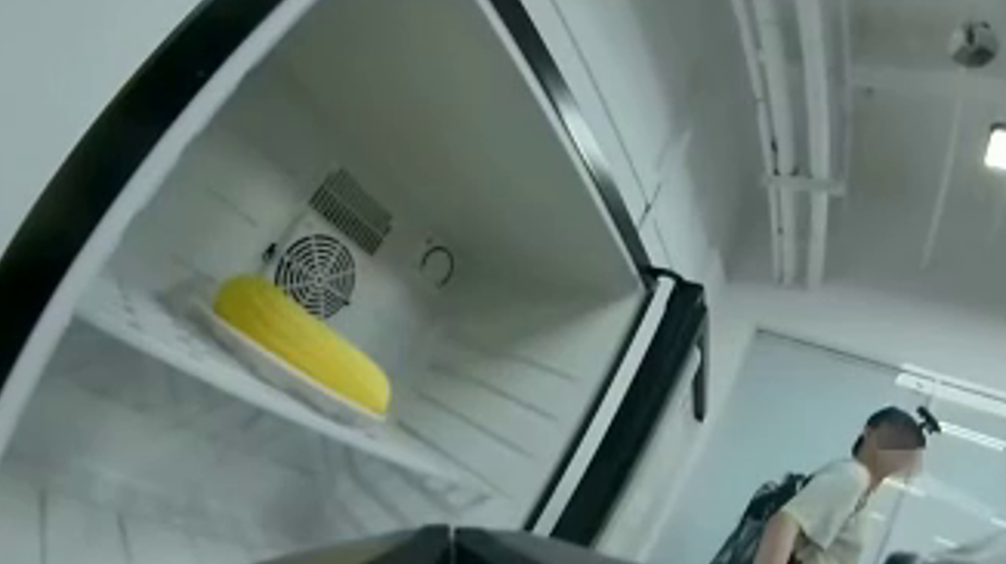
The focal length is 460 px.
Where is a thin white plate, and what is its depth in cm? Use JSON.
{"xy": [285, 377], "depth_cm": 27.3}
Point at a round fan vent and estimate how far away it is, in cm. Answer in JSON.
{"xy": [319, 272], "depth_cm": 41.9}
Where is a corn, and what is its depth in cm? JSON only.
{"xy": [251, 303], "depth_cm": 30.8}
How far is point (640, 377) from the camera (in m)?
0.406
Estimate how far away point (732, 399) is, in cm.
264.6
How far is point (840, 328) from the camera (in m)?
2.448
